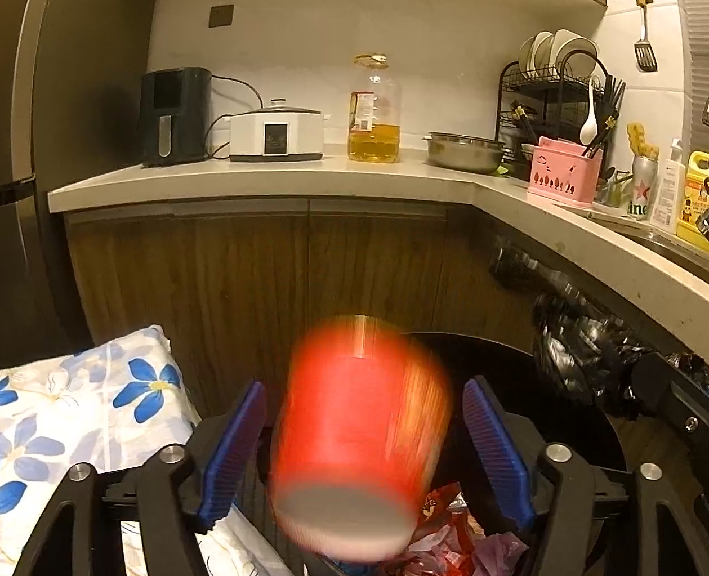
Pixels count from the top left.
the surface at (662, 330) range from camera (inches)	9.6
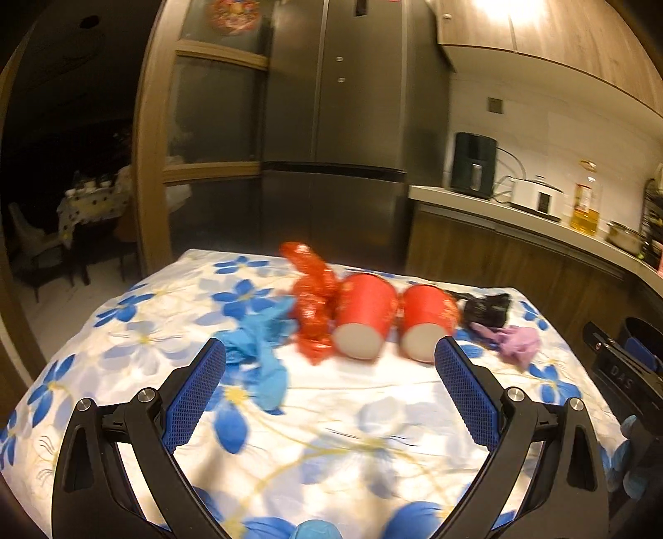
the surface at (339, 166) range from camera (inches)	35.2
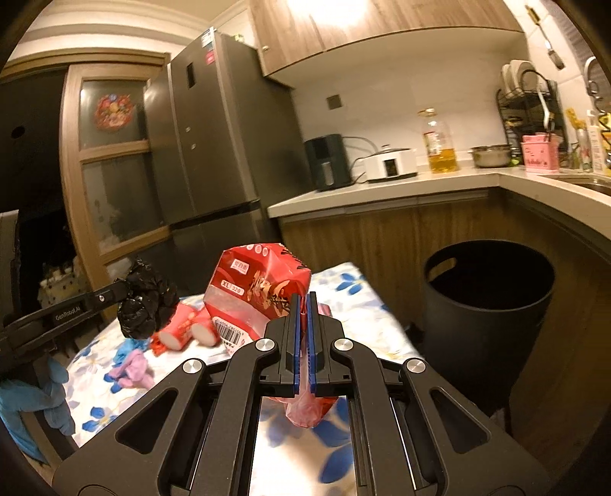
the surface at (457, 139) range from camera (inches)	40.5
